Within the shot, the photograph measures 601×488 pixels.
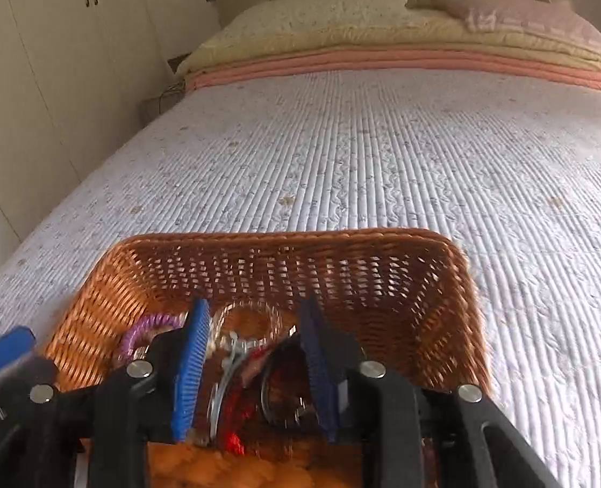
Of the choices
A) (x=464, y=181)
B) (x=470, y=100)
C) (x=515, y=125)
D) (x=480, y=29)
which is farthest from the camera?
(x=480, y=29)

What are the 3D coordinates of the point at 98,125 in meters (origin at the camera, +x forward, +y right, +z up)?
(1.271, -0.932, 0.553)

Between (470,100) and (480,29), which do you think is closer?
(470,100)

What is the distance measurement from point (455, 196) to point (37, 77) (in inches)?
57.18

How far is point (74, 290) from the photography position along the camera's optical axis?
1.059ft

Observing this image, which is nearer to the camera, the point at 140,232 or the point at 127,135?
the point at 140,232

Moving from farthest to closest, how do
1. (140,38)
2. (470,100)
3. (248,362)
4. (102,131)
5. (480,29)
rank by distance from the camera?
(140,38)
(102,131)
(480,29)
(470,100)
(248,362)

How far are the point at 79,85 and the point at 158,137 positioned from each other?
36.18 inches

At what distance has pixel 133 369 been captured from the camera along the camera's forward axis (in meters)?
0.074

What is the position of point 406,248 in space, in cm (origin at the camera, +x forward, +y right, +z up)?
(22.8, 7.6, -0.4)

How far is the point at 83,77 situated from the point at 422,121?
56.45 inches

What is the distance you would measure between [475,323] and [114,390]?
0.177 meters

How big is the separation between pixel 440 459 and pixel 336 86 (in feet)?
2.730

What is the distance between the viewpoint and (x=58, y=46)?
94.1 cm

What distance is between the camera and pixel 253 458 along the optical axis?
168 millimetres

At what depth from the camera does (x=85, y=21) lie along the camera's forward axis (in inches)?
41.04

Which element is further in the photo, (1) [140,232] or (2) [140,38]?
(2) [140,38]

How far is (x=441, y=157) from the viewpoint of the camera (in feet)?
1.423

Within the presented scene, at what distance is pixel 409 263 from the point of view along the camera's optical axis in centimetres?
23.3

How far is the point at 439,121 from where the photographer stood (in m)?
0.532

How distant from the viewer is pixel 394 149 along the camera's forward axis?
1.528 feet

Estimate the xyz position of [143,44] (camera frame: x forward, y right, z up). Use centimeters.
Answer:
(147.7, -86.1, 114.0)

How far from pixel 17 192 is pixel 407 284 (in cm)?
131.4
